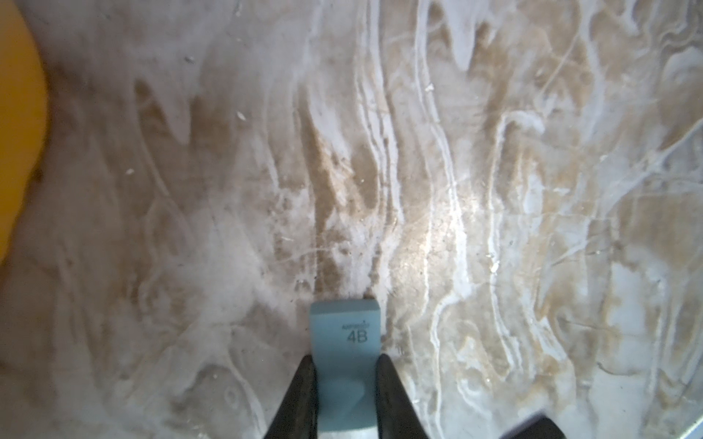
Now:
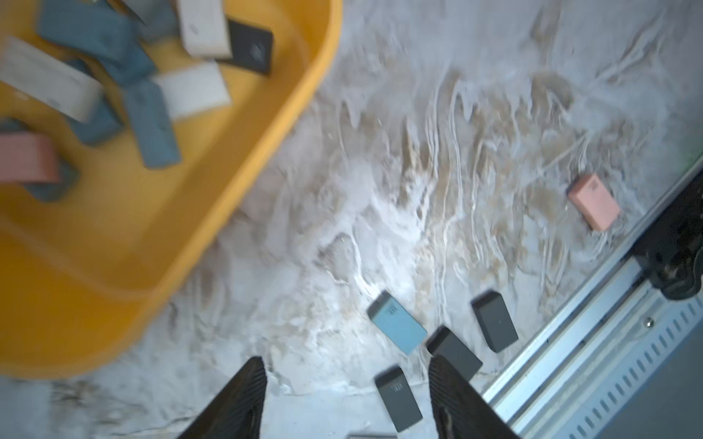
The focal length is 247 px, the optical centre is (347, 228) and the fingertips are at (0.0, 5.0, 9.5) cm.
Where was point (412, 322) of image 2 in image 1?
out of view
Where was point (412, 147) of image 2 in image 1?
[333, 161]
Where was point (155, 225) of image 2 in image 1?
out of view
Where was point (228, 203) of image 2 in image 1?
out of view
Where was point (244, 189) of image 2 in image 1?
out of view
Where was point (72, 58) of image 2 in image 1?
out of view
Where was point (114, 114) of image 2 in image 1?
out of view
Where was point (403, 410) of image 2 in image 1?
out of view
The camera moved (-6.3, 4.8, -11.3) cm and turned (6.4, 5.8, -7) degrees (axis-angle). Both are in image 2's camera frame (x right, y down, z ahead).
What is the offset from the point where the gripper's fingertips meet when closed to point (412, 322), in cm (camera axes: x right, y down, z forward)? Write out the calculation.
In image 1: out of view, so can't triangulate
Depth by eye ≈ 20.1 cm
Right of the camera ≈ 5.2 cm
Down from the camera ≈ 7.2 cm
From the fingertips = (right, down, depth) − fingertips = (5.2, 7.2, 20.1) − (0.0, 5.0, 9.5) = (5.2, 2.2, 10.6) cm
If I closed now, would that point be between the fingertips? no
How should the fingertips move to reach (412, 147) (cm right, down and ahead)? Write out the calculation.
In image 1: (333, 161)
Lens distortion: small
Without the rotation = (333, 161) rotated by (-6.4, -5.8, 7) degrees = (315, 187)
Shift in x = 315 − 412 = -97 px
Pixels from centre = 315 − 347 = -32 px
Depth = (focal length × move right − pixels from centre × move ahead) / shift = (247 × (-6.3) − (-32) × (-11.3)) / (-97) = (-1556.1 − 361.6) / (-97) = -1917.7 / (-97) = 19.8 cm
Right of the camera ≈ 5.2 cm
Down from the camera ≈ -6.1 cm
From the fingertips = (right, down, depth) − fingertips = (5.2, -6.1, 19.8) − (0.0, 5.0, 9.5) = (5.2, -11.1, 10.3) cm
If I closed now, would that point be between the fingertips? no
